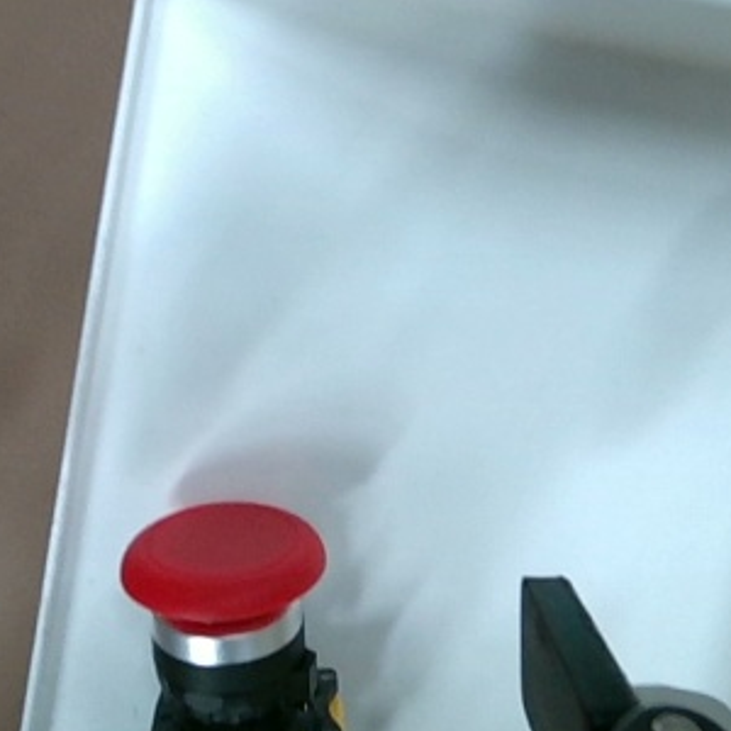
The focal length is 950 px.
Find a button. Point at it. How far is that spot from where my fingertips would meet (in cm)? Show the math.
Where the fingertips would meet: pixel (243, 598), depth: about 16.4 cm
Button: pixel (222, 564), depth: about 18.2 cm
Ahead = object depth - fingertip depth = 18.2 - 16.4 = 1.8 cm
Right of the fingertips: about -0.5 cm
Down from the fingertips: about 0.0 cm
Distance = sqrt(ahead^2 + right^2 + down^2) = sqrt(1.8^2 + (-0.5)^2 + 0.0^2) = 1.9 cm
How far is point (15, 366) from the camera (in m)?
0.347
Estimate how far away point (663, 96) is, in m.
0.192
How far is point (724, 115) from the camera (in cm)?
19.5
